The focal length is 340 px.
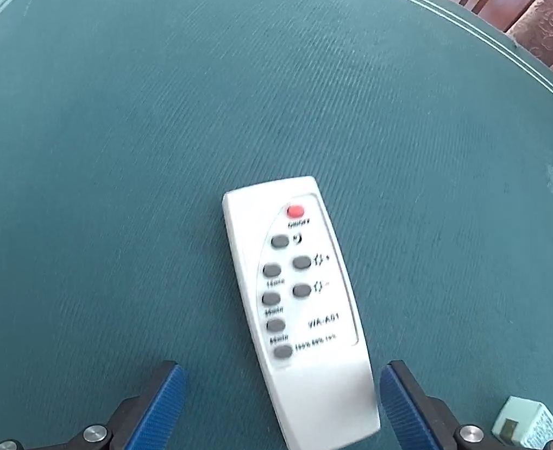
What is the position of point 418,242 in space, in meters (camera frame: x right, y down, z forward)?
(0.070, 0.007, 0.155)

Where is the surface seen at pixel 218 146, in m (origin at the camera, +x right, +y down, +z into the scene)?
(-0.027, -0.038, 0.156)

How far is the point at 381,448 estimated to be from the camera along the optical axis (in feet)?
0.411

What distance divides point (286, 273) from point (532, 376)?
0.545ft

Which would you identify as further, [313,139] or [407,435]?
[313,139]

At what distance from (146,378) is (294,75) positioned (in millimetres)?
167

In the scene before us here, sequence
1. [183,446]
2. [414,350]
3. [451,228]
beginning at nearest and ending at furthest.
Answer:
[183,446]
[414,350]
[451,228]

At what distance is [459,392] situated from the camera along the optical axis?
137 mm

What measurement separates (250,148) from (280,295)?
0.072 meters

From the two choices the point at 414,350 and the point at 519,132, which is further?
the point at 519,132

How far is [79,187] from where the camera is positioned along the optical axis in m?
0.142

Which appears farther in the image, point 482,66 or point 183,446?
point 482,66

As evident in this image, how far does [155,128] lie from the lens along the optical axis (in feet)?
0.508

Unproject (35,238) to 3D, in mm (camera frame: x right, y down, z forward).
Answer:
(-116, 2, 133)

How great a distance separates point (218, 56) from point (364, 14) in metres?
0.111

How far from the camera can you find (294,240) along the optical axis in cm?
13.1

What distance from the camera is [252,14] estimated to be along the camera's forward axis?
0.609ft

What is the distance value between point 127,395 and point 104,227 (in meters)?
0.075

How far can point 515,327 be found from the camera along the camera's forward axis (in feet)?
0.495

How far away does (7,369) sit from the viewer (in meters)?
0.112

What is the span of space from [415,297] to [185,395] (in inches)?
4.46

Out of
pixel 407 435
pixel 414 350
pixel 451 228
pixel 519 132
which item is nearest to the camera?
pixel 407 435

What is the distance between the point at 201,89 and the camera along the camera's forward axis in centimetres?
16.4
